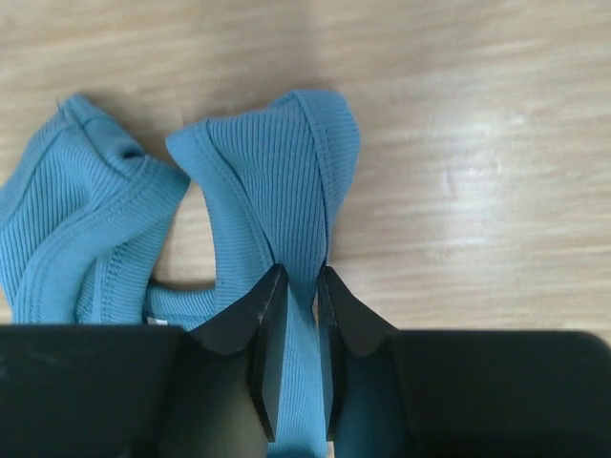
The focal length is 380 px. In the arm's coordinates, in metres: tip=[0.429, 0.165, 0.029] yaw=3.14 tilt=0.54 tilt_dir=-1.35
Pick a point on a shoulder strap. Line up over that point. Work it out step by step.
Shoulder strap: pixel (287, 191)
Where the gripper would land: (299, 273)
Error right in the image ~ -0.003 m
Error up in the image ~ 0.035 m
Image right, in the arm's axes = (cos(yaw), sin(yaw)) = (cos(3.14), sin(3.14)) = (-1.000, 0.002)
Image up, in the arm's axes = (-sin(yaw), cos(yaw)) = (-0.002, -1.000)
Move = error right * image right + error up * image up = -0.003 * (-1.000, 0.002) + 0.035 * (-0.002, -1.000) = (0.003, -0.035) m
New position = tip + move = (0.429, 0.165) + (0.003, -0.035) = (0.432, 0.130) m
Length of the move = sqrt(0.003**2 + (-0.035)**2) = 0.035 m
Lined up already (within 0.02 m)? 0.035 >= 0.02, so no
